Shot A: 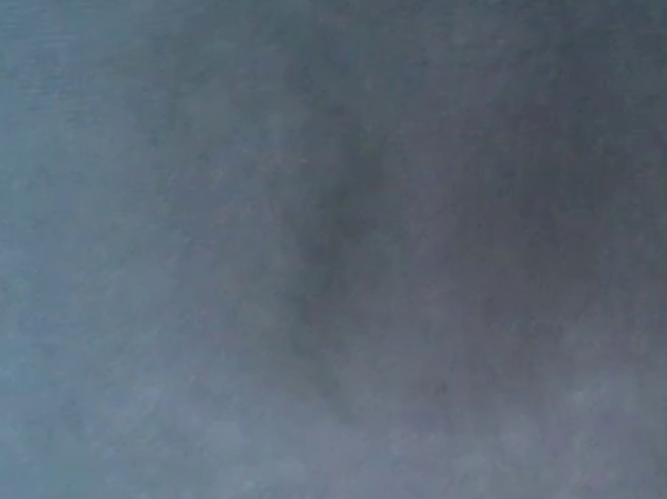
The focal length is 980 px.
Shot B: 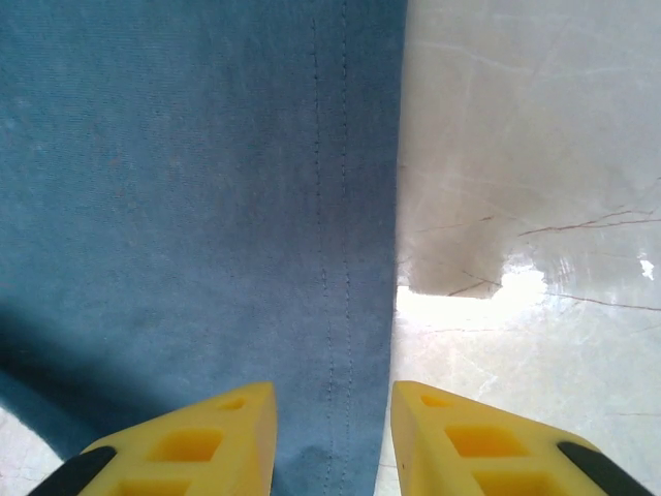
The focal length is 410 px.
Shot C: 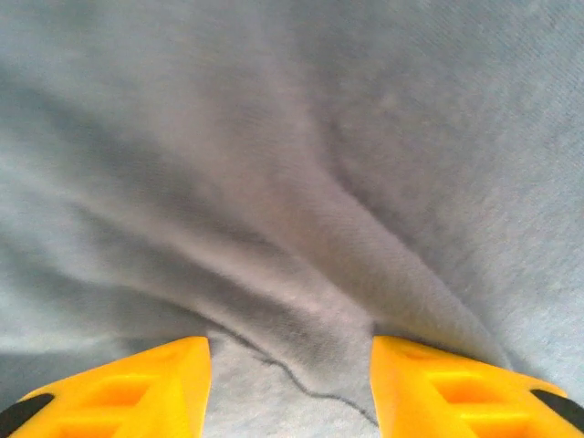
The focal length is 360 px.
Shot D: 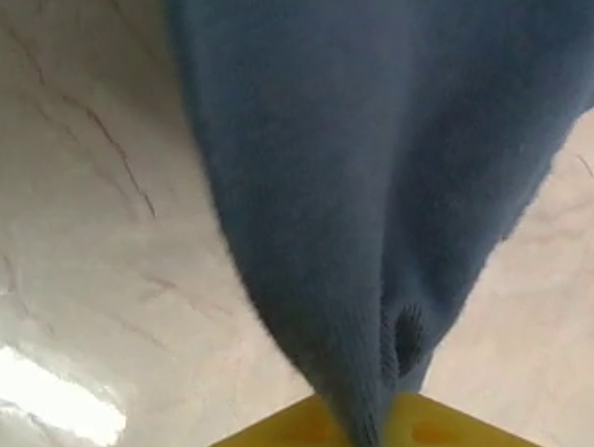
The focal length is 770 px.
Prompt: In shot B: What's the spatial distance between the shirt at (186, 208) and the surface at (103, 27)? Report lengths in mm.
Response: 46 mm

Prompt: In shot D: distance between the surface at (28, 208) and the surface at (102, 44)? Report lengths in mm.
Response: 26 mm

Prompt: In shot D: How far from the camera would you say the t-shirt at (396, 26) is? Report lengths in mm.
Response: 127 mm

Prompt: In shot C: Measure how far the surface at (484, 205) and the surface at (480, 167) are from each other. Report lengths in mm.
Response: 10 mm

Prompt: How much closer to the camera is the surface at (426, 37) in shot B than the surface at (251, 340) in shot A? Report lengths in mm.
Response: 32 mm

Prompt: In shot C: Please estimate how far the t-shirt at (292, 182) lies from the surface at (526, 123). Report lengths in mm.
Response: 52 mm

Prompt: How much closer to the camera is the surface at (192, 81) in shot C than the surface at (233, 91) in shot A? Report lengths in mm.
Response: 29 mm

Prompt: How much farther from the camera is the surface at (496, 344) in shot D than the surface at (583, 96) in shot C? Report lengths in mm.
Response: 113 mm

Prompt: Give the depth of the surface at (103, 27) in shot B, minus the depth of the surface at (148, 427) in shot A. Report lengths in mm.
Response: -33 mm

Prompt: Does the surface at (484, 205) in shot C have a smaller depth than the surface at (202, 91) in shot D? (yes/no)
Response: Yes

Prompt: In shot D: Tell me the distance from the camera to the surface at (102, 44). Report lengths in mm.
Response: 110 mm

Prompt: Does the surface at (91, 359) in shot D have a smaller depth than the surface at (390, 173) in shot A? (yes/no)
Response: No

